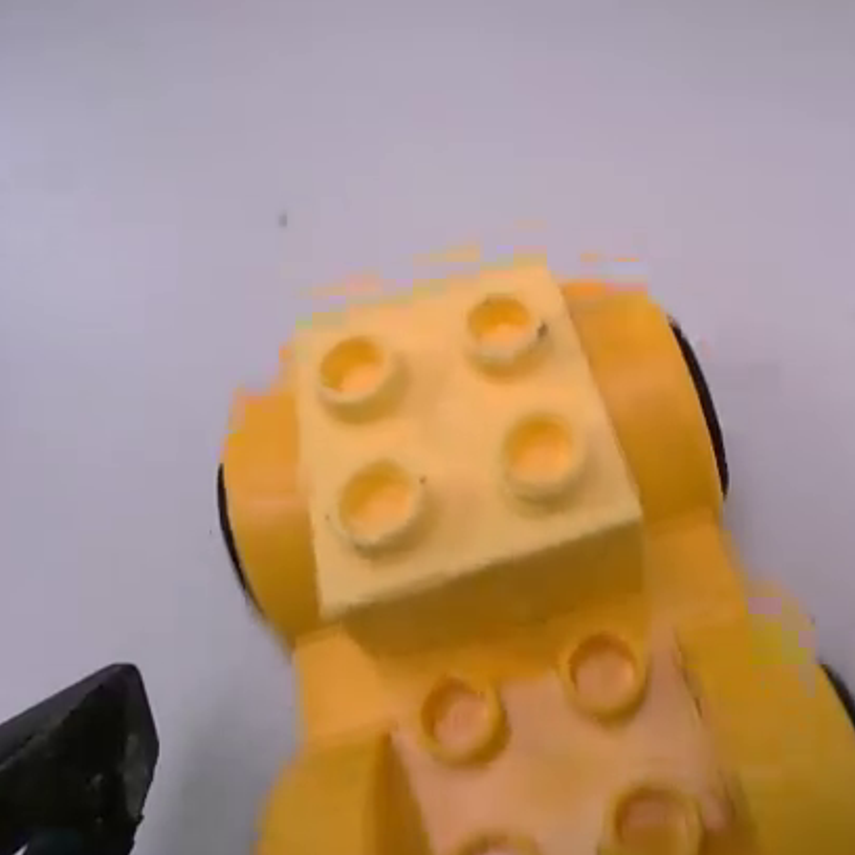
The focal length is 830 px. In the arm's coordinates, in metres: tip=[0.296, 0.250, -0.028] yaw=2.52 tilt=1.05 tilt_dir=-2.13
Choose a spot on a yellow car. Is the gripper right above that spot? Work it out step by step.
Yellow car: at (663, 545)
Spot straight below the gripper: (555, 707)
Error right in the image ~ 0.013 m
Error up in the image ~ 0.014 m
Image right, in the arm's axes = (cos(yaw), sin(yaw)) = (cos(2.52), sin(2.52)) = (-0.813, 0.582)
Image up, in the arm's axes = (-sin(yaw), cos(yaw)) = (-0.582, -0.813)
Move = error right * image right + error up * image up = 0.013 * (-0.813, 0.582) + 0.014 * (-0.582, -0.813) = (-0.019, -0.004) m
Target = tip + move = (0.296, 0.250) + (-0.019, -0.004) = (0.277, 0.246) m
Distance to move = sqrt((-0.019)**2 + (-0.004)**2) = 0.019 m
Lined up (within 0.02 m)? 0.019 < 0.02, so yes
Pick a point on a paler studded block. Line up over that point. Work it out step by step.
Paler studded block: at (453, 439)
Spot straight below the gripper: (555, 707)
Error right in the image ~ -0.008 m
Error up in the image ~ 0.019 m
Image right, in the arm's axes = (cos(yaw), sin(yaw)) = (cos(2.52), sin(2.52)) = (-0.813, 0.582)
Image up, in the arm's axes = (-sin(yaw), cos(yaw)) = (-0.582, -0.813)
Move = error right * image right + error up * image up = -0.008 * (-0.813, 0.582) + 0.019 * (-0.582, -0.813) = (-0.005, -0.020) m
Target = tip + move = (0.296, 0.250) + (-0.005, -0.020) = (0.291, 0.230) m
Distance to move = sqrt((-0.005)**2 + (-0.020)**2) = 0.021 m
Lined up already (within 0.02 m)? 0.021 >= 0.02, so no
